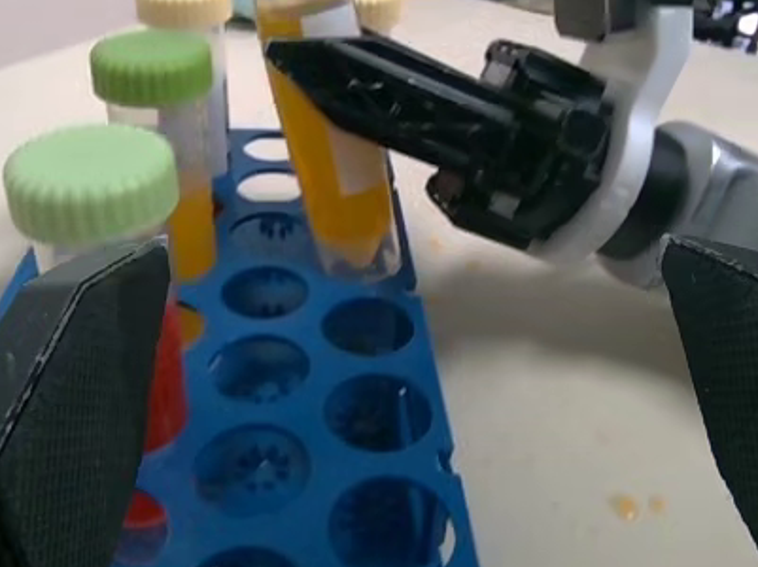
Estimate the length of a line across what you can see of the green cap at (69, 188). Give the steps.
True size ≈ 3.2 cm
Edge pixels: (9, 201), (174, 168)
Apparent size = √((174 - 9)² + (201 - 168)²) = 168 px
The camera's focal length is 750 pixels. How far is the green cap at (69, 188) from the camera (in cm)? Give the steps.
Depth = focal length × true size / apparent size = 750 × 3.2 / 168 = 14.3 cm
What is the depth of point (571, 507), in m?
0.216
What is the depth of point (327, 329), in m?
0.222
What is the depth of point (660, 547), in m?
0.206
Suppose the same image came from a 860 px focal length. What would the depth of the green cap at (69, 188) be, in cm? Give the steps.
Depth = focal length × true size / apparent size = 860 × 3.2 / 168 = 16.4 cm
